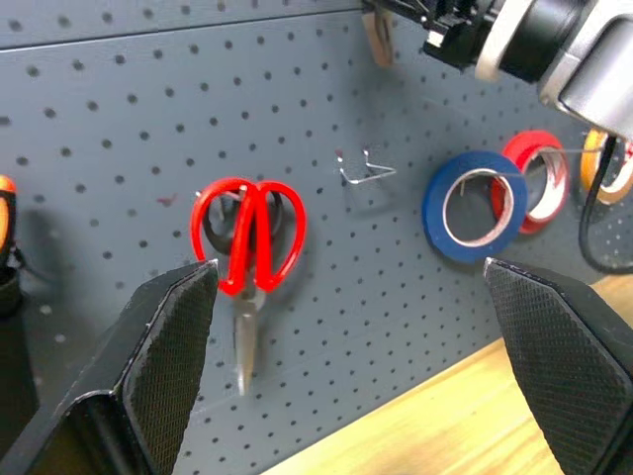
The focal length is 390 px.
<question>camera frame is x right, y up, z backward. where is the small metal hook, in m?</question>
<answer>(0.068, 0.063, -0.356)</answer>
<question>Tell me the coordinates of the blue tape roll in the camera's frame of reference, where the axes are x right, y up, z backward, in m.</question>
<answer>(0.145, 0.072, -0.370)</answer>
